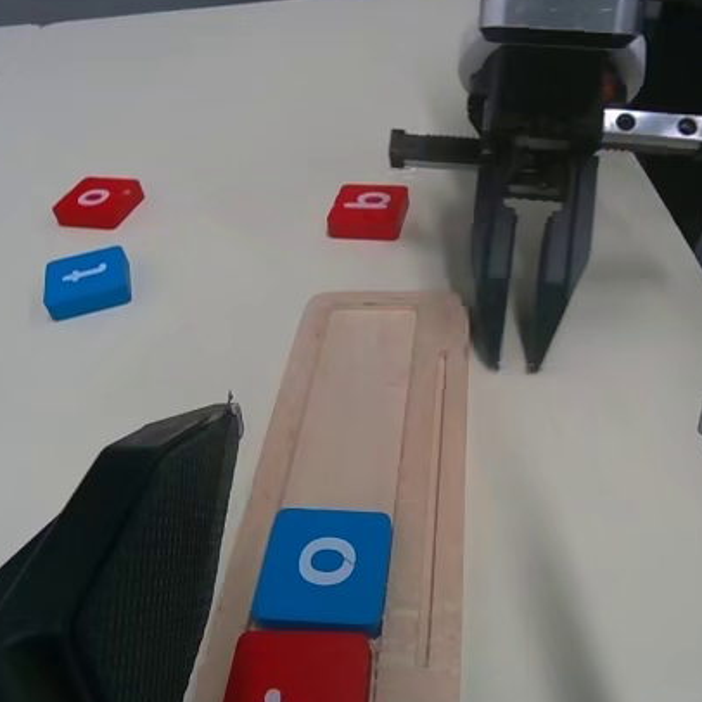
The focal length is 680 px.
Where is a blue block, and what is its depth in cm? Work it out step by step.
Pixel: (324, 569)
Opposite edges: (264, 564), (388, 575)
Apparent size = √((388 - 264)² + (575 - 564)²) = 124 px
Actual size ≈ 2.9 cm
Distance = focal length · actual size / apparent size = 680 · 2.9 / 124 = 15.9 cm
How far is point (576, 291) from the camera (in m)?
0.243
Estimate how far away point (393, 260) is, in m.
0.263
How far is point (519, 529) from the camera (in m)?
0.177
